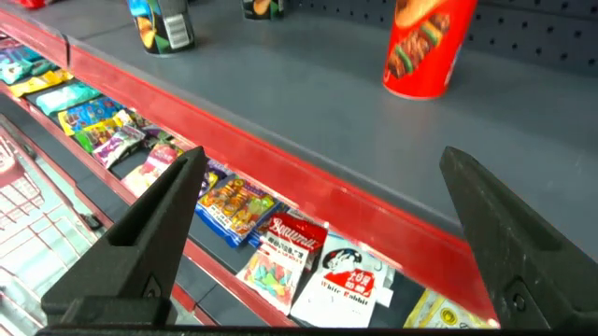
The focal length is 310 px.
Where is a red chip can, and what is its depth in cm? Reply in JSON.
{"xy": [431, 24], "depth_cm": 25.9}
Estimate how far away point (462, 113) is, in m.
0.29
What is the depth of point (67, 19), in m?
0.51
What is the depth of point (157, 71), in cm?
35.2
